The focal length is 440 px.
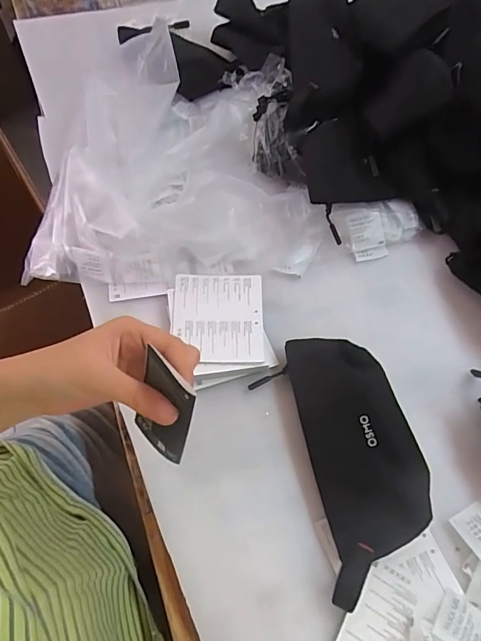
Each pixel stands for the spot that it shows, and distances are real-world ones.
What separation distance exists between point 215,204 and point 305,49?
239mm

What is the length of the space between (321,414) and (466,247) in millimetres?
243

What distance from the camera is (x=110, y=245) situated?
45.2 cm

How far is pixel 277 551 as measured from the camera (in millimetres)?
369

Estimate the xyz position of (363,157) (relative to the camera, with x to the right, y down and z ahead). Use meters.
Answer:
(0.138, -0.183, 0.508)

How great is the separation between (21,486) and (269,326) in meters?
0.28

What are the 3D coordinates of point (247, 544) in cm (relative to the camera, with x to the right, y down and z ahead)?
(0.6, 19.1, 37.3)

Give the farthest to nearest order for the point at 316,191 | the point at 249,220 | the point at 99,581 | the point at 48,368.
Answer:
1. the point at 316,191
2. the point at 249,220
3. the point at 99,581
4. the point at 48,368

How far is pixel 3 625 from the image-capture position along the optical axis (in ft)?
0.81

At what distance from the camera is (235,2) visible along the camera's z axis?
0.62 meters

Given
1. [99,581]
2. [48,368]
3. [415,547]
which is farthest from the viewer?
[415,547]

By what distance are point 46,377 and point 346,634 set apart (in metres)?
0.30

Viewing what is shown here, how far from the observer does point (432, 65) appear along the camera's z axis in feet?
1.55

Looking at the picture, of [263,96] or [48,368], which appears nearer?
[48,368]

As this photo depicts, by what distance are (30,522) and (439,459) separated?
357 millimetres

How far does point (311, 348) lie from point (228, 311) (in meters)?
0.09

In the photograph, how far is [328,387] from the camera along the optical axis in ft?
1.33

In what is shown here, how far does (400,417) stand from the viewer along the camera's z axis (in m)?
0.37

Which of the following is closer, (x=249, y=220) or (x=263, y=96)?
(x=249, y=220)

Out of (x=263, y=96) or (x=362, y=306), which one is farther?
(x=263, y=96)

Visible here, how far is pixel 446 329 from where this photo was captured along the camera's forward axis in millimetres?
468

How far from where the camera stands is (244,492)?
395mm

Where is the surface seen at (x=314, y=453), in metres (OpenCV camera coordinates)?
(0.065, 0.117, 0.390)
